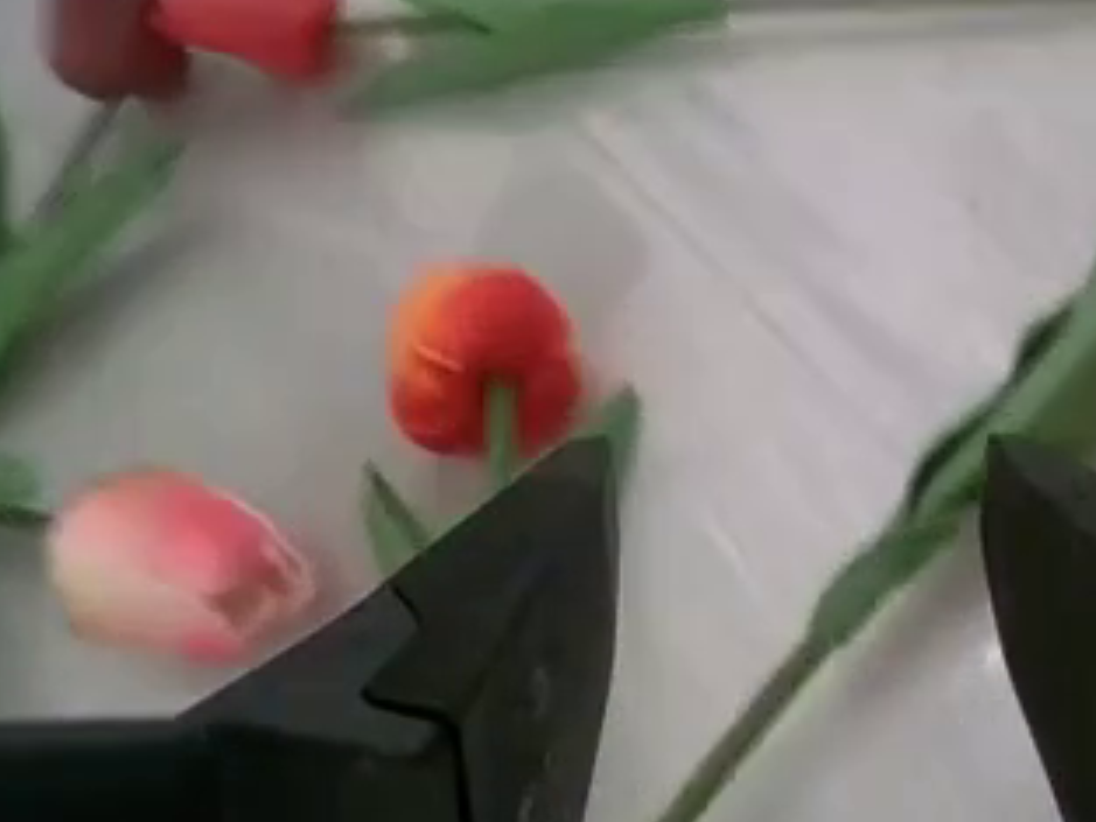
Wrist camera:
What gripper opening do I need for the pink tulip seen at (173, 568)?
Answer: roughly 3.1 centimetres
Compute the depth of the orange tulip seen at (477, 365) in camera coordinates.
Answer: roughly 19.9 centimetres
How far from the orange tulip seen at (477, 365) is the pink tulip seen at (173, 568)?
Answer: roughly 6.0 centimetres
